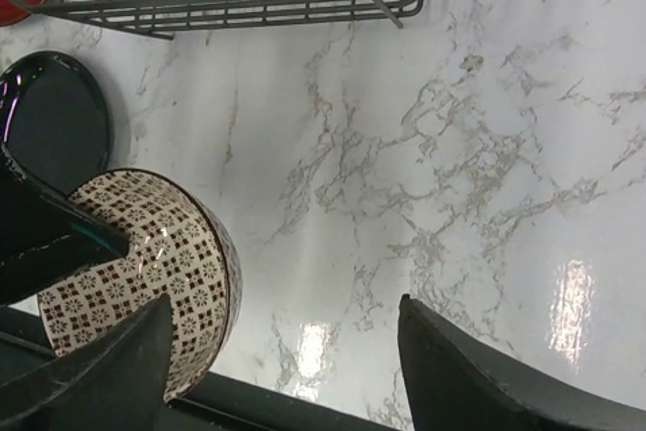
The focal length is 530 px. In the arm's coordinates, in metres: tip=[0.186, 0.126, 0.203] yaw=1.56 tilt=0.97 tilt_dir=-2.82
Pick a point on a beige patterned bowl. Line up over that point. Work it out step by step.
Beige patterned bowl: at (183, 258)
Spot straight below the gripper: (419, 277)
Offset right in the image ≈ -0.078 m
Offset up in the image ≈ 0.013 m
Image right, in the arm's axes = (cos(yaw), sin(yaw)) = (cos(1.56), sin(1.56)) = (0.011, 1.000)
Image up, in the arm's axes = (-sin(yaw), cos(yaw)) = (-1.000, 0.011)
Move = offset right · image right + offset up · image up = -0.078 · (0.011, 1.000) + 0.013 · (-1.000, 0.011) = (-0.014, -0.078) m
Goal = tip + move = (0.186, 0.126) + (-0.014, -0.078) = (0.172, 0.048) m
Length of the move = √((-0.014)² + (-0.078)²) = 0.079 m
Lined up already (within 0.02 m)? 0.079 ≥ 0.02, so no
